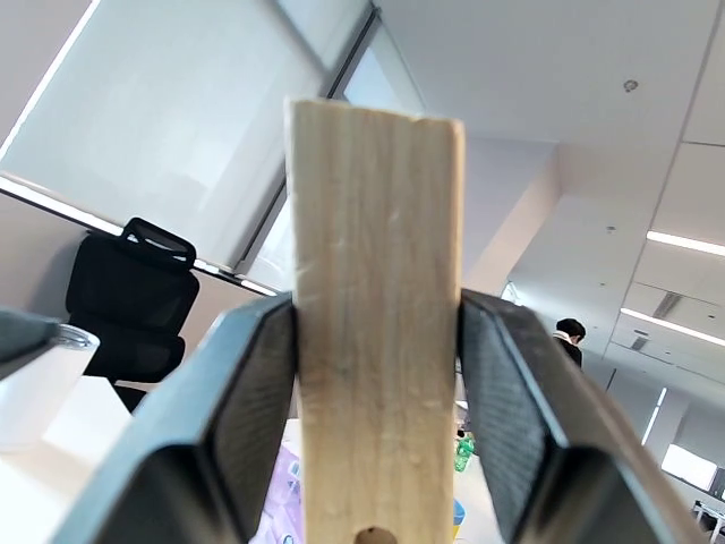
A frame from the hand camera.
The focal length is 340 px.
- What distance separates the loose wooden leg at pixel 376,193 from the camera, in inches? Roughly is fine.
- Approx. 3 inches
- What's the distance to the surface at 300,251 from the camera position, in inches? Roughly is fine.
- Approx. 3 inches
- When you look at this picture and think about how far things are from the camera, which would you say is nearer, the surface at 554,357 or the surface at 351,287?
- The surface at 554,357
